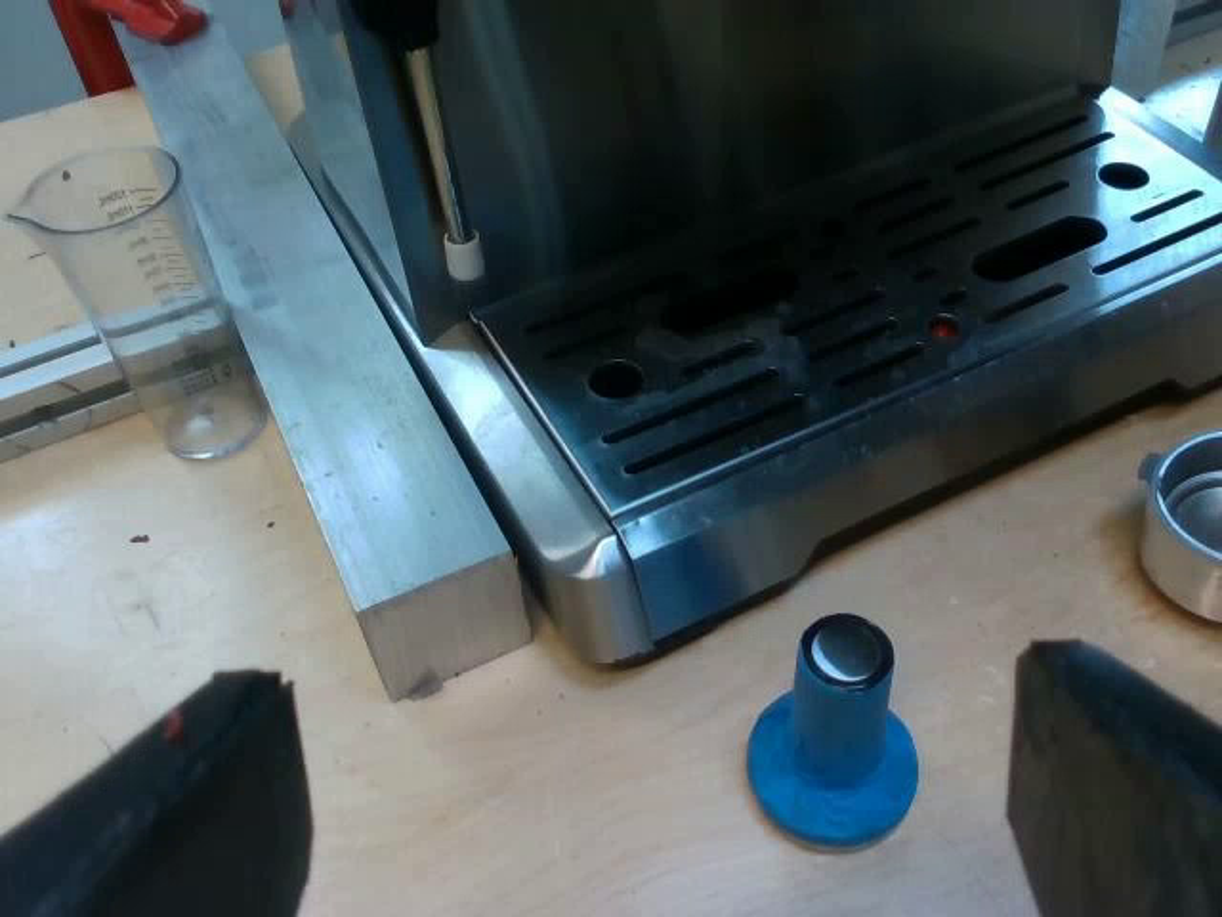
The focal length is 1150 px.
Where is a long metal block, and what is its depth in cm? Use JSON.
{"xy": [323, 384], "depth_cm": 41.1}
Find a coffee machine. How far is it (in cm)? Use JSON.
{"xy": [762, 115], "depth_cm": 42.7}
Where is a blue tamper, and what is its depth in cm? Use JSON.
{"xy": [833, 736], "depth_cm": 31.4}
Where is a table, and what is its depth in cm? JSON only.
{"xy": [153, 574], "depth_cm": 42.5}
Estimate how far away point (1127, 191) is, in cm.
44.5
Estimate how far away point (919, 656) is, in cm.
38.0
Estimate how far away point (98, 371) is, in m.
0.462
